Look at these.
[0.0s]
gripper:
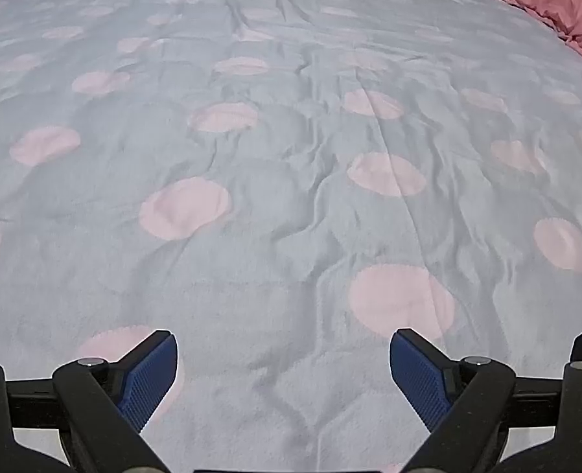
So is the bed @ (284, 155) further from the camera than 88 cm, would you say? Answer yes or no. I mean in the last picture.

No.

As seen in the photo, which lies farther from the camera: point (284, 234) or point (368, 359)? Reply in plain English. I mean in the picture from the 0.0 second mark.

Point (284, 234) is further.

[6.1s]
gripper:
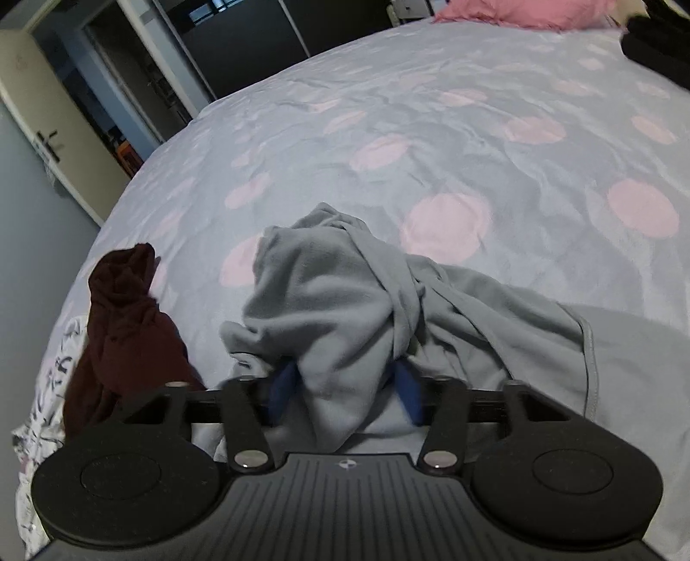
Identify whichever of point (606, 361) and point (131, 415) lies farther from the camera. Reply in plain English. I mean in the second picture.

It's point (606, 361).

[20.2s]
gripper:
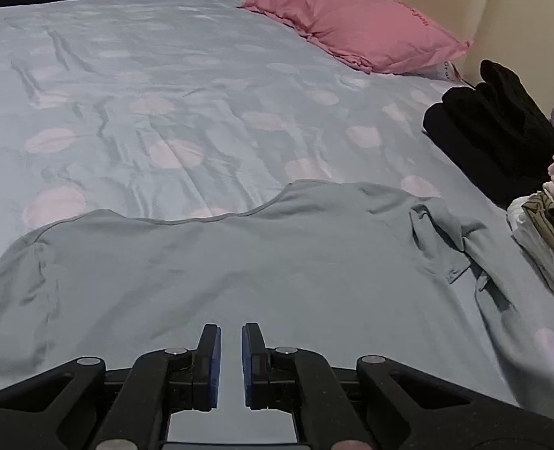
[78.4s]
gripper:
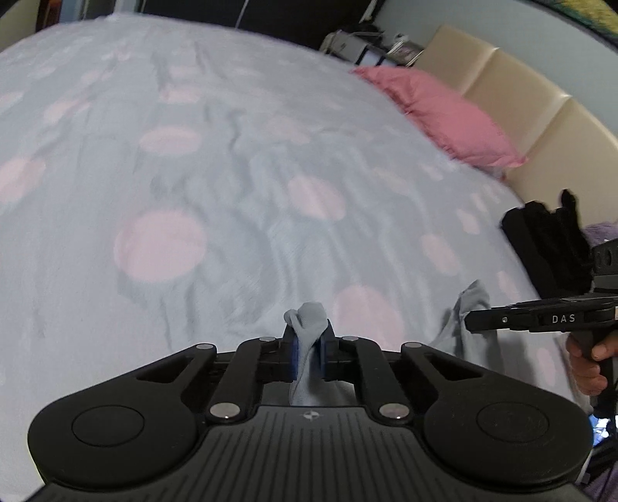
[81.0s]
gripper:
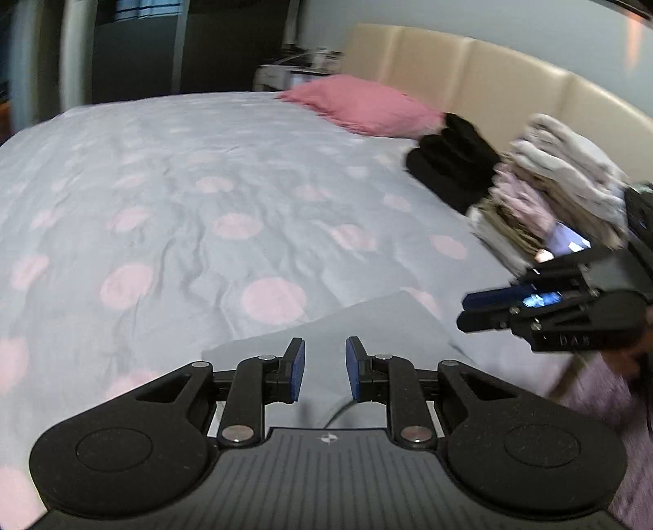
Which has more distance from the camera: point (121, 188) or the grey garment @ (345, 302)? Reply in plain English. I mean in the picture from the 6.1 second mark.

Point (121, 188) lies farther out.

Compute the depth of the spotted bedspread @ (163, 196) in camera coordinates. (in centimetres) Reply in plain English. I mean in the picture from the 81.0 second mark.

Its depth is about 46.4 cm.

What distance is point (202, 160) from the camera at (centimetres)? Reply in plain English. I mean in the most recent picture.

Roughly 60.4 cm from the viewpoint.

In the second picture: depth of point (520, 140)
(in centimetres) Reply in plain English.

That's 27.4 cm.

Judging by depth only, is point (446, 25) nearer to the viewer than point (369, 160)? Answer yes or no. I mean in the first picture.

No.

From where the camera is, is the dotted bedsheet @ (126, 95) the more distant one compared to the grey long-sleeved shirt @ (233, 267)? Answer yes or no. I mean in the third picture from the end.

Yes.

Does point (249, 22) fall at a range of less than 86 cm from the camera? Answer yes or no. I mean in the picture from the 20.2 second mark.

No.

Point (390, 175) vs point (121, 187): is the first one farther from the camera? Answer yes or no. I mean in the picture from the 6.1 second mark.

No.

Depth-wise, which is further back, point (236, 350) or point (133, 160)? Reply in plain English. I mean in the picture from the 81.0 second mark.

Point (133, 160) is further away.

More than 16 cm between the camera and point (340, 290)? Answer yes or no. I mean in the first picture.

Yes.

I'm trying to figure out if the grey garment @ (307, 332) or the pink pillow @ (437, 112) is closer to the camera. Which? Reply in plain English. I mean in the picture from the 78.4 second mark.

That's the grey garment.

